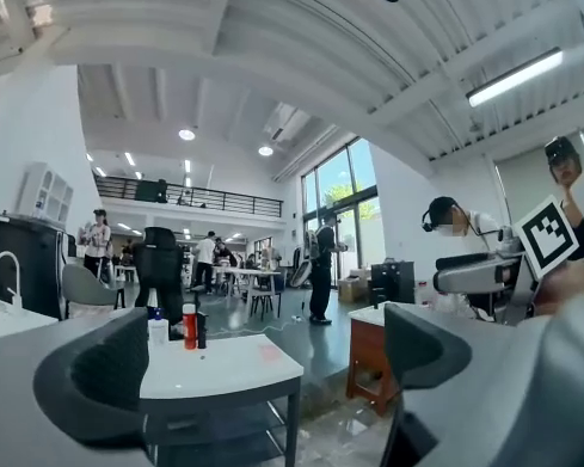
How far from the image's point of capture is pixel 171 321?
126.7cm

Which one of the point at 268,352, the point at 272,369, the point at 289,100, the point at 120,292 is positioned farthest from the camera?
the point at 289,100

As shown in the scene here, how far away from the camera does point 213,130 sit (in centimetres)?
604.5

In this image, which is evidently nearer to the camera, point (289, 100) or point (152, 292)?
point (152, 292)

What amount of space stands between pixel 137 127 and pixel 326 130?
272.66 inches

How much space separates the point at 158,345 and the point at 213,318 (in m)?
2.177

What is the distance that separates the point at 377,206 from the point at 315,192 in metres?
2.734

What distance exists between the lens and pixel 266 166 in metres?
7.674

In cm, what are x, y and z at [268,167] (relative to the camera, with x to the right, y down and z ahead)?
(-105.0, -295.2, 770.3)

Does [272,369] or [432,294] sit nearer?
[272,369]

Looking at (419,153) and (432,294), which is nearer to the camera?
(432,294)

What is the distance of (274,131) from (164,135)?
4.292 metres

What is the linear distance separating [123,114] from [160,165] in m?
2.431

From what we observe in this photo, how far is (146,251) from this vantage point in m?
1.227

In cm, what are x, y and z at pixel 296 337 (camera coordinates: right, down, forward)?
(7.3, 127.8, 207.0)

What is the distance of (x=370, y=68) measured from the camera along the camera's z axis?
1.286 metres

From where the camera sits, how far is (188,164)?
6.041m

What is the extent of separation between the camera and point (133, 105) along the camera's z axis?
13.078 ft

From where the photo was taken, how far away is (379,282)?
307.3 cm

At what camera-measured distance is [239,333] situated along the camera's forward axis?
206.0 centimetres

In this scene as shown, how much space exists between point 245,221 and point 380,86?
6.294m

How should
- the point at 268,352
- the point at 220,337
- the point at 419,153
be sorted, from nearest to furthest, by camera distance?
the point at 268,352 → the point at 220,337 → the point at 419,153

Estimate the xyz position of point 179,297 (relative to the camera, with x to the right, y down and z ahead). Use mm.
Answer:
(-953, 572, 1348)
